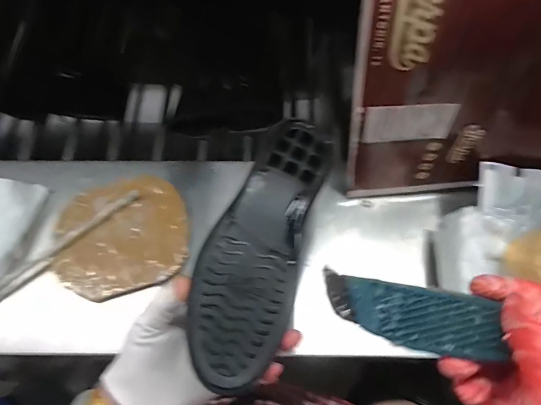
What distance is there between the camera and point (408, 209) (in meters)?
0.572

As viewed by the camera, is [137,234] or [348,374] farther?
[348,374]

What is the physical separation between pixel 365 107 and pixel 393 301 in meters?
0.198

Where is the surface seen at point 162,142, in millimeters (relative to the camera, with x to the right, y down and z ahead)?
(-154, -84, 543)

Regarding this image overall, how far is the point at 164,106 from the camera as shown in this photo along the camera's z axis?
566mm

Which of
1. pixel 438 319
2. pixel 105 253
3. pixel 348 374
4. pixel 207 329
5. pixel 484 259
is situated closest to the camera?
pixel 438 319

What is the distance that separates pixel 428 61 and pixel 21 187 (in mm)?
459

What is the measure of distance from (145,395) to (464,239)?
0.323 meters

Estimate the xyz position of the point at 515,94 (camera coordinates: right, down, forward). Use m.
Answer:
(0.217, -0.094, 0.321)

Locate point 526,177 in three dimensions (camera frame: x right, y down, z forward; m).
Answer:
(0.282, -0.026, 0.393)

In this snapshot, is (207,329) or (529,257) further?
(529,257)

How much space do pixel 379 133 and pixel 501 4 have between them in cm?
13.5

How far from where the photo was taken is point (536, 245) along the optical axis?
320 mm

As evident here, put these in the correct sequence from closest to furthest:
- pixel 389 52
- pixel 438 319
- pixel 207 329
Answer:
pixel 438 319 < pixel 207 329 < pixel 389 52

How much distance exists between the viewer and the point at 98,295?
0.399 meters

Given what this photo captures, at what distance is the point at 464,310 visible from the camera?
0.634 ft

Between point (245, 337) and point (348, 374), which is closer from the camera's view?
point (245, 337)

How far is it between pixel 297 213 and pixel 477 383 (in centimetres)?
17.2

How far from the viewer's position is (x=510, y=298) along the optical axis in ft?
0.587

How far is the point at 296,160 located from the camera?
324 mm

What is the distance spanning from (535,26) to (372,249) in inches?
15.56

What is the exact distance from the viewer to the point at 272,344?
0.274m

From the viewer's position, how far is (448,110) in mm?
334
